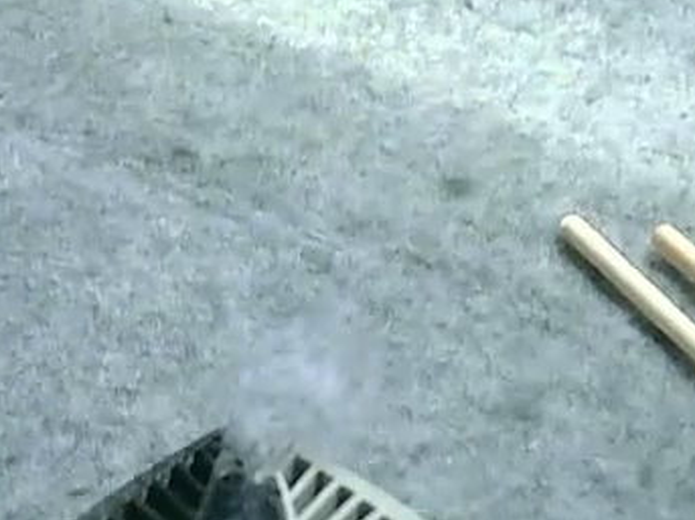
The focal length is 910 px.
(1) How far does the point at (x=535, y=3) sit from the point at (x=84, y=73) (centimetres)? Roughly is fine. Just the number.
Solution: 13
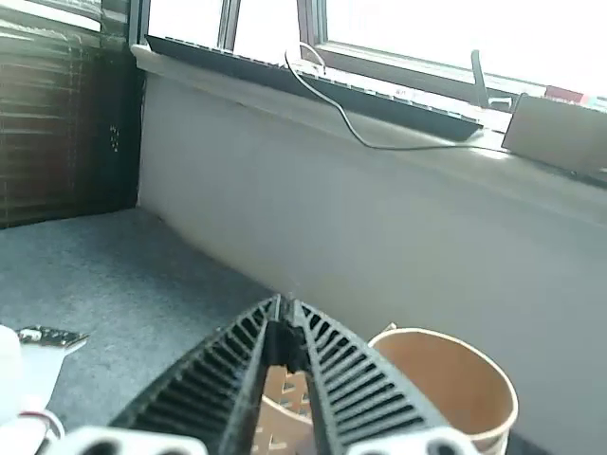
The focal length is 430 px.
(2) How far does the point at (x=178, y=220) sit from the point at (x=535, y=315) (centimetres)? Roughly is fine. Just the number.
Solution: 53
